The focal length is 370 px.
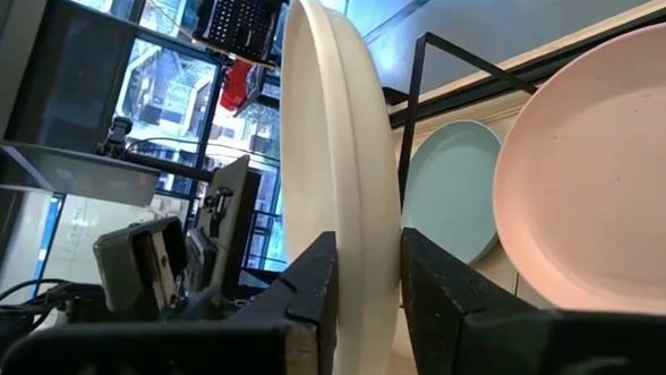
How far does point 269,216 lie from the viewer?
3.48 metres

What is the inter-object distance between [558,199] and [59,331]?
1.104ft

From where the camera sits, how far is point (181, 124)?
338.5 centimetres

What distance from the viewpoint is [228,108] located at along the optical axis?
286.0cm

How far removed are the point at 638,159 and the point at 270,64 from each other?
232.3 centimetres

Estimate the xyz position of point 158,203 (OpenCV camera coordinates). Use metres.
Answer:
(-1.495, 0.135, 3.143)

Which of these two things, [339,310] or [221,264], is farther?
[221,264]

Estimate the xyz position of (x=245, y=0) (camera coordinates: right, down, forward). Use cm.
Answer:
(-54.7, -116.5, 227.6)

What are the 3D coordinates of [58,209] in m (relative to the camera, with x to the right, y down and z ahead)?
(-2.131, 0.167, 2.839)

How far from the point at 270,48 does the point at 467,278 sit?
248.3cm

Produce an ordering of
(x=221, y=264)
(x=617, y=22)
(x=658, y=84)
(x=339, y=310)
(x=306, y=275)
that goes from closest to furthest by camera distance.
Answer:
(x=306, y=275) → (x=339, y=310) → (x=658, y=84) → (x=617, y=22) → (x=221, y=264)

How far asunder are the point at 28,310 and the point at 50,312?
0.02 metres

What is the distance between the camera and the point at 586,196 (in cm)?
28.0

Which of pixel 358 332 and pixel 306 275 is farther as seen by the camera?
pixel 358 332

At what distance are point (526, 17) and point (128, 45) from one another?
3147 mm

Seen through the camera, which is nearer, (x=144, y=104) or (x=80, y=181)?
(x=80, y=181)

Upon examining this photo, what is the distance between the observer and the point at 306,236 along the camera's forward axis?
0.738 ft

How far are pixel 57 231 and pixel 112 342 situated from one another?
3480mm

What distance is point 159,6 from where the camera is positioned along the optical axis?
3328 mm

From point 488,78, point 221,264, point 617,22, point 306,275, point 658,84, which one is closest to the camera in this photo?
point 306,275

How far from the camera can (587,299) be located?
0.26 meters

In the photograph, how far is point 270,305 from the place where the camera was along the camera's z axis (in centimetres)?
6.4

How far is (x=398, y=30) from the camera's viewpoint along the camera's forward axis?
2572 millimetres
